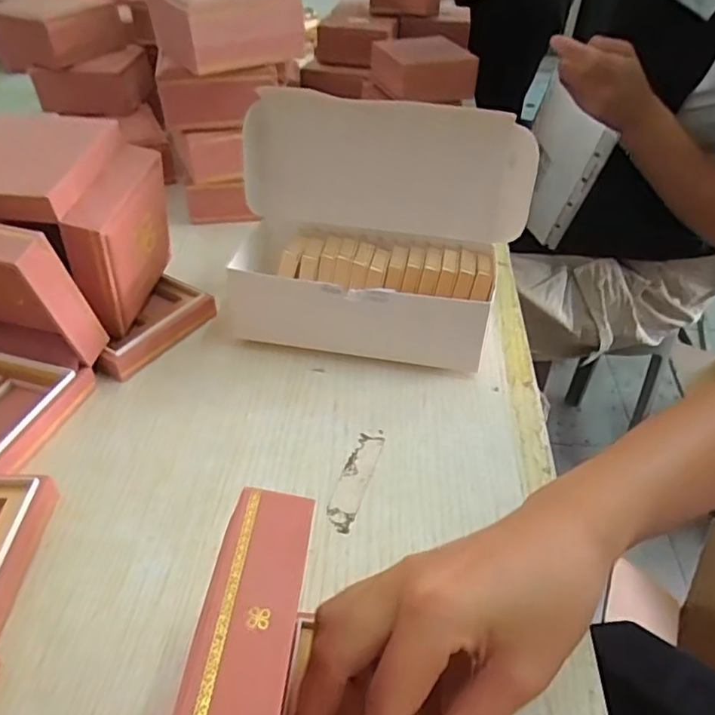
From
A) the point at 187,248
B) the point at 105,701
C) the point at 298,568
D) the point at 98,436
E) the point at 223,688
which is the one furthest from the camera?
the point at 187,248

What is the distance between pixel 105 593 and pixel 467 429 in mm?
215

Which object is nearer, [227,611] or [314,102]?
[227,611]

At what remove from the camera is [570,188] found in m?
0.64

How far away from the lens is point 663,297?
31.18 inches

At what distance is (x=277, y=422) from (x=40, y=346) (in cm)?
15.4

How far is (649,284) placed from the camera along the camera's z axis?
0.78 m

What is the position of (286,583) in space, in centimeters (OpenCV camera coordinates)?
(-2.1, 6.9, 17.8)

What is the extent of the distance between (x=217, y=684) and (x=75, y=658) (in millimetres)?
147

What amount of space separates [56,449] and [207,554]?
0.12 m

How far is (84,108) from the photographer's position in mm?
615

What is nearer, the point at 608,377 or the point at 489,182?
the point at 489,182

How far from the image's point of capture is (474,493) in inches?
12.79

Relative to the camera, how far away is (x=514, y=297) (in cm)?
46.3

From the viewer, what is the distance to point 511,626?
200mm

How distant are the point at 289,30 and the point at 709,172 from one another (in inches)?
17.85

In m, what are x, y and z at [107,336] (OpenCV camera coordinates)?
(-0.160, -0.013, 0.386)

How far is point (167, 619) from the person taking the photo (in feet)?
0.89

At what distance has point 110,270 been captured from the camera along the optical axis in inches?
14.19

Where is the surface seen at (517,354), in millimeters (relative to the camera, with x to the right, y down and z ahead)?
(112, -2, 412)

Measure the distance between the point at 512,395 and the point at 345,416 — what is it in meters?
0.11

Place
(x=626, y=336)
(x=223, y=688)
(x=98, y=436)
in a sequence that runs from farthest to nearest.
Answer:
1. (x=626, y=336)
2. (x=98, y=436)
3. (x=223, y=688)

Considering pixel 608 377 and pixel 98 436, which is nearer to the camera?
pixel 98 436
